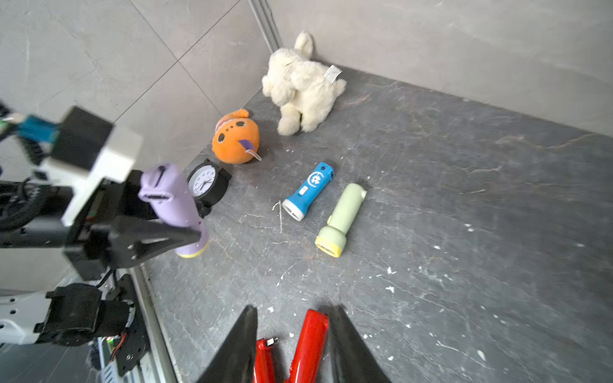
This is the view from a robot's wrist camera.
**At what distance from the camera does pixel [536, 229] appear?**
284 mm

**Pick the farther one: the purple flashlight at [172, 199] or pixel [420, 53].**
pixel [420, 53]

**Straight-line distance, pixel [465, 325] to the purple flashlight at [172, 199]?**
366 mm

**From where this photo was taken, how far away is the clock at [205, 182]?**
532 mm

